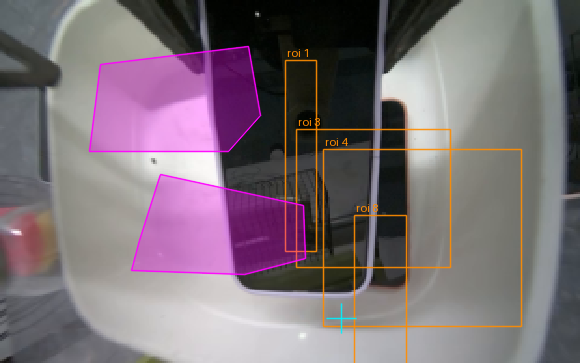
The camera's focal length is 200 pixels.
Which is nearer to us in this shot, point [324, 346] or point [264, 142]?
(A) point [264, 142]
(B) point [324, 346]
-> A
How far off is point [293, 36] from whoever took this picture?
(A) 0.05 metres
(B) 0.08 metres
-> B
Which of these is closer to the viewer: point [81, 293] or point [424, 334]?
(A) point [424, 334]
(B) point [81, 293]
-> A
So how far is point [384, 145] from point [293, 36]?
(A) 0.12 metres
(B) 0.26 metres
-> A
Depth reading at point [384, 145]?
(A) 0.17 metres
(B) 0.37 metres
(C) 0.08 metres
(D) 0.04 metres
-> A
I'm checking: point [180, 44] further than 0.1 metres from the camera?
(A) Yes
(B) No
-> B
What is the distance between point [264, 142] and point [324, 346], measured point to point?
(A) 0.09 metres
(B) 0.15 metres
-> B
